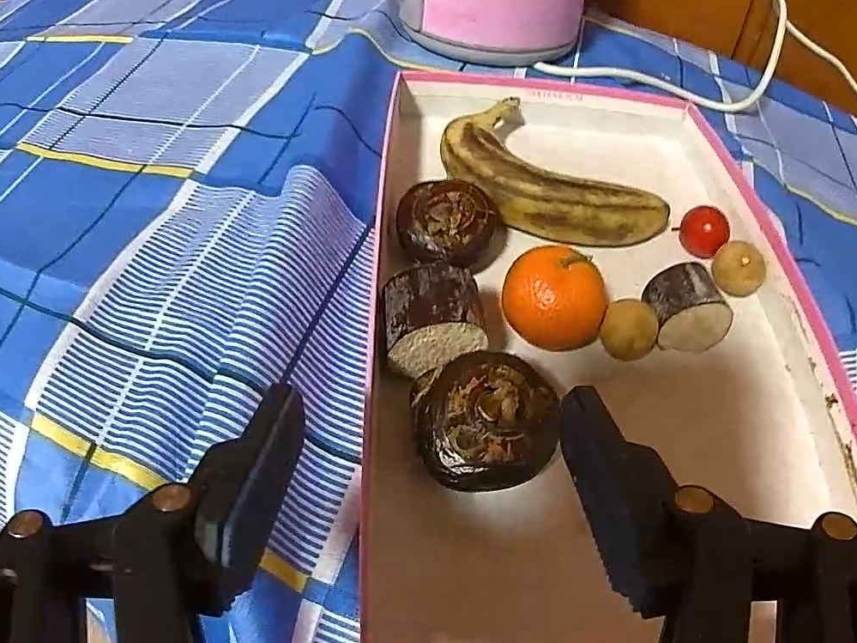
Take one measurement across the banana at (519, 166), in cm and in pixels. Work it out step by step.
Actual span ≈ 10.6 cm
Edges: (453, 120), (631, 244)
Span in pixels = sqrt((631 - 453)^2 + (244 - 120)^2) = 217 px
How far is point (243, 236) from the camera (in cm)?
23.2
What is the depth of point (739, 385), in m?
0.190
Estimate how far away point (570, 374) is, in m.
0.192
